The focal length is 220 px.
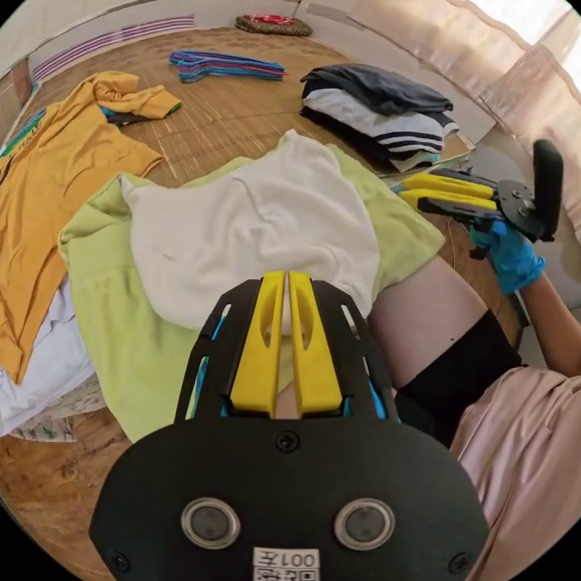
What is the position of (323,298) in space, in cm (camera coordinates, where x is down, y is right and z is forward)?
(0.4, 1.6, 10.2)

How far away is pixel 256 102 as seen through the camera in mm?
421

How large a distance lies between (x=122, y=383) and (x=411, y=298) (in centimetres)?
36.6

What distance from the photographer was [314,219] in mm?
260

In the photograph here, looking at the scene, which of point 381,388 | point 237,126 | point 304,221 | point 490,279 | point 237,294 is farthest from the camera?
point 490,279

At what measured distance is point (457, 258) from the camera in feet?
4.008

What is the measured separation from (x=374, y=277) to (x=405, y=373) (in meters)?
0.151

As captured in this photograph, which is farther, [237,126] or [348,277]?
[237,126]

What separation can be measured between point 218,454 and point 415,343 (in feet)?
0.951

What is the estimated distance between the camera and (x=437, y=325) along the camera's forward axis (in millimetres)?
254

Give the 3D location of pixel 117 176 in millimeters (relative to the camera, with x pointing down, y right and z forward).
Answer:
(-135, -215, 192)

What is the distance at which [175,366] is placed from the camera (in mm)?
191

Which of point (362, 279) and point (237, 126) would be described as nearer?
point (362, 279)

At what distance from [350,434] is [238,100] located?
0.654 m

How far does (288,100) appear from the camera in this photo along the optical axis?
45.9 cm

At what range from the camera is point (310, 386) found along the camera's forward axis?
0.069 meters

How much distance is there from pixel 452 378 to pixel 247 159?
0.425 metres

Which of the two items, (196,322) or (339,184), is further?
(339,184)

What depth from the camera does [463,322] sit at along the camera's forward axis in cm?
24.3

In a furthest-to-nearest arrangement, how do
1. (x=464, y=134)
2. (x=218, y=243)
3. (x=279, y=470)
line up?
1. (x=464, y=134)
2. (x=218, y=243)
3. (x=279, y=470)

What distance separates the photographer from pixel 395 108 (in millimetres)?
297

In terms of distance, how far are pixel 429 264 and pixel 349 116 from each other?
1.178 ft

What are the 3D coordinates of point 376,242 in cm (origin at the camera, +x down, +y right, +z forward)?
(-6.0, 10.9, 25.4)
